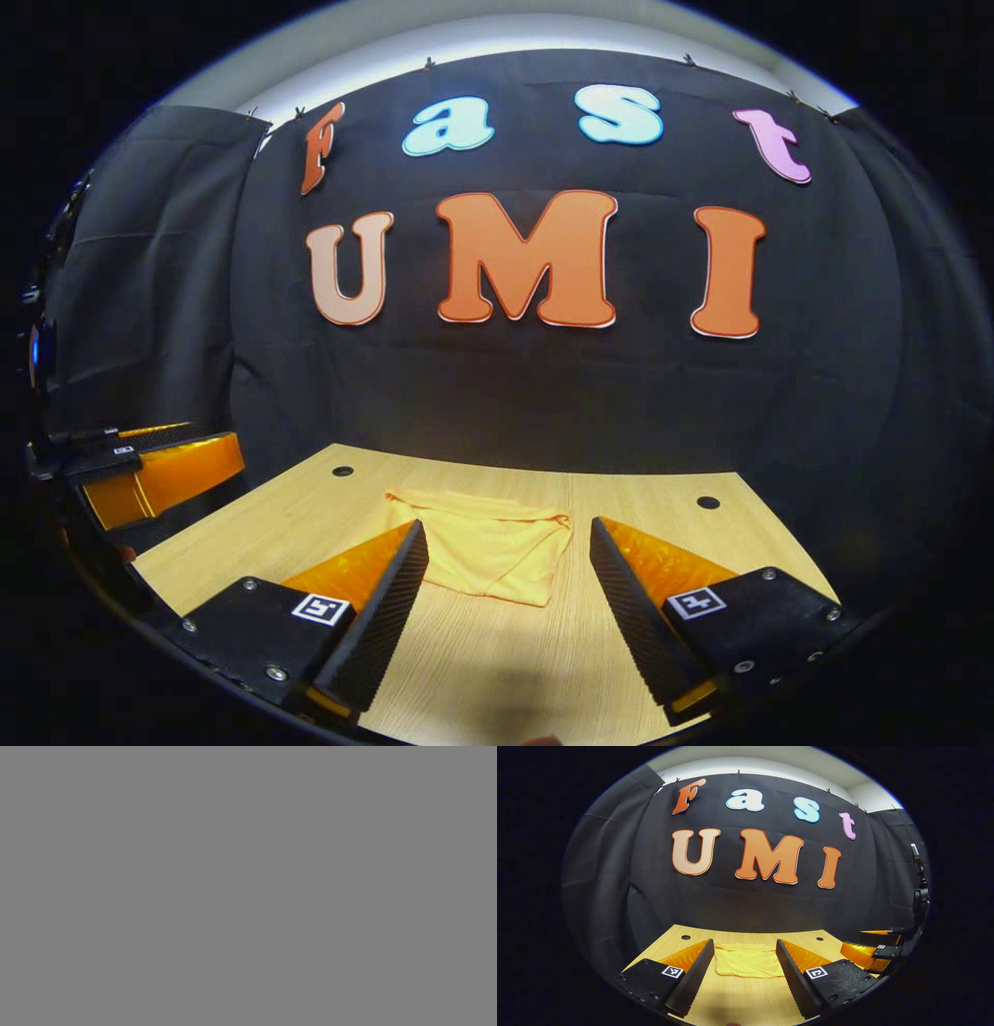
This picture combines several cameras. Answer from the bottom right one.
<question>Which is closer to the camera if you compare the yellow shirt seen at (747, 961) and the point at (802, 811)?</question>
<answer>Should be the yellow shirt seen at (747, 961).</answer>
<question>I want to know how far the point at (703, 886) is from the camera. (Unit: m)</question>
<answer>Somewhere near 0.701m.</answer>
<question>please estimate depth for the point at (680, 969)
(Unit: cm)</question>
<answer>It's 6.6cm away.</answer>
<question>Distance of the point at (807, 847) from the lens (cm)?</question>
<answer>Roughly 67.8cm.</answer>
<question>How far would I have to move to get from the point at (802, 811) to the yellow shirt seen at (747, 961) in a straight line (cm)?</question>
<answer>It's about 105.1cm.</answer>
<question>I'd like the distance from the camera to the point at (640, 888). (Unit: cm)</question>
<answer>Estimated at 63.6cm.</answer>
